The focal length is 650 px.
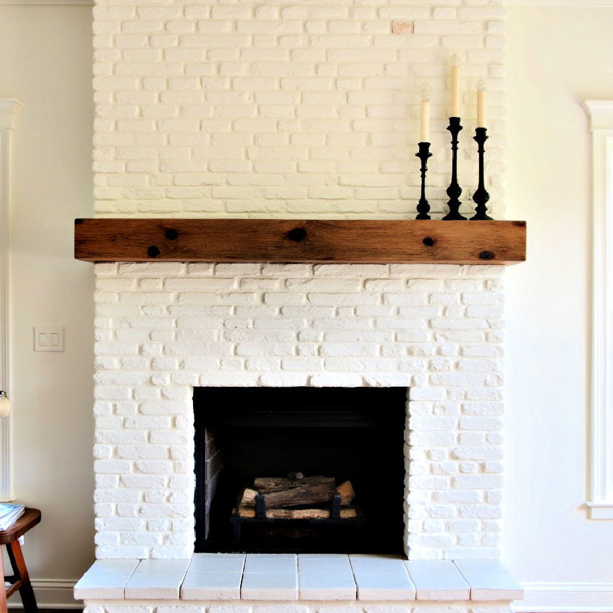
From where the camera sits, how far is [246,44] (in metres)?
2.64

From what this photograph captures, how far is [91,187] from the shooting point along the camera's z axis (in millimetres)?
2842

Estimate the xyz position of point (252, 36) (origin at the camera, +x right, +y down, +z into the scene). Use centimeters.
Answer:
(-22, -109, 264)

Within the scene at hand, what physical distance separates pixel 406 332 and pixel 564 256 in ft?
2.79

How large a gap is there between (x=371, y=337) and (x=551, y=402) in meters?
0.92

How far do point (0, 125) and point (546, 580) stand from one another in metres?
3.12

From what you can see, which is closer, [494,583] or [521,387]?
[494,583]

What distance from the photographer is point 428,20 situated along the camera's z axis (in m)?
2.65

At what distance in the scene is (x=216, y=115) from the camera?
2637 millimetres

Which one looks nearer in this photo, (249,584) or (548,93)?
(249,584)

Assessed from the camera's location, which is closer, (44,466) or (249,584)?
(249,584)

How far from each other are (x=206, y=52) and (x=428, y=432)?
1.78 meters

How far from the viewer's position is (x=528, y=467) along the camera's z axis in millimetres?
2916

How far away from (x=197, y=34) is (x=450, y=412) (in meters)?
1.84

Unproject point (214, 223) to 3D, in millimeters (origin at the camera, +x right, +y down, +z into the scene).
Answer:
(-347, -311, 2444)

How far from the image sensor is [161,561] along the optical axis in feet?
8.49

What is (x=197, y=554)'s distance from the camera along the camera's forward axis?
8.72ft

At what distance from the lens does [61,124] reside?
284cm

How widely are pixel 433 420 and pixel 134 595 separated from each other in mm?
1318

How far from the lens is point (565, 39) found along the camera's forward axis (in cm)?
291

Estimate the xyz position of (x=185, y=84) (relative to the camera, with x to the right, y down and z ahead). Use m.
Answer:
(-0.49, -0.90, 2.63)
